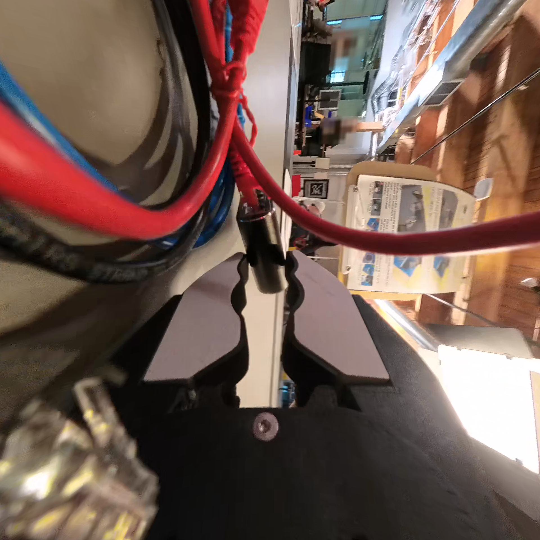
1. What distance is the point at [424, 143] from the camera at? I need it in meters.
It's about 4.88 m away.
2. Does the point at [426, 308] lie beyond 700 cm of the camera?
No
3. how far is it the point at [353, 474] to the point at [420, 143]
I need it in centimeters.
About 648 cm, straight-line.
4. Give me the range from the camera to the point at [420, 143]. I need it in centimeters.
Maybe 491 cm.
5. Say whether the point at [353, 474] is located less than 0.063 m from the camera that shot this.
Yes
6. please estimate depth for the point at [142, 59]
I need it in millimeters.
I'd say 82 mm.
